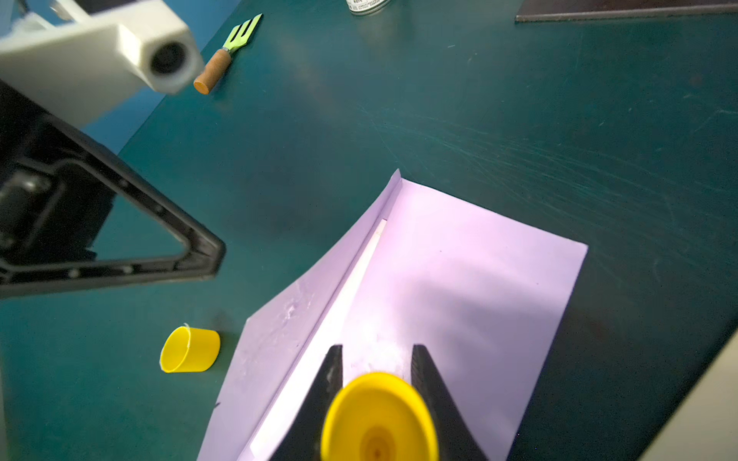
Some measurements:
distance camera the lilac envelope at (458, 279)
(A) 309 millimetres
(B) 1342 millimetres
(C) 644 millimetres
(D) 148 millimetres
D
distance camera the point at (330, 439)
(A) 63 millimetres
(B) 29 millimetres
A
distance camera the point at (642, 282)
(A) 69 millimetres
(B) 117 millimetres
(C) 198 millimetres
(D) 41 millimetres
B
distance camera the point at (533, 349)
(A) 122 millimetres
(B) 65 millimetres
A
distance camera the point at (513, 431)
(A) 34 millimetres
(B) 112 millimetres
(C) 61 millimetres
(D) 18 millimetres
B
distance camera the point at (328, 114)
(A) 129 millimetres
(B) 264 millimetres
B
